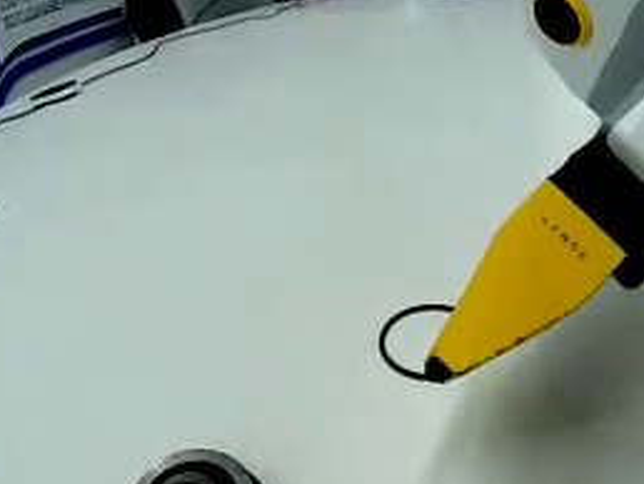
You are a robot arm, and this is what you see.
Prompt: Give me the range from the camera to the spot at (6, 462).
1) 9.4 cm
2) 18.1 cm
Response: 2

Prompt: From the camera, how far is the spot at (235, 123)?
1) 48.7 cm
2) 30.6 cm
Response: 1

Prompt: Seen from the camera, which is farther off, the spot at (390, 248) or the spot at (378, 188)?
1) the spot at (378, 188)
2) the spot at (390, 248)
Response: 1

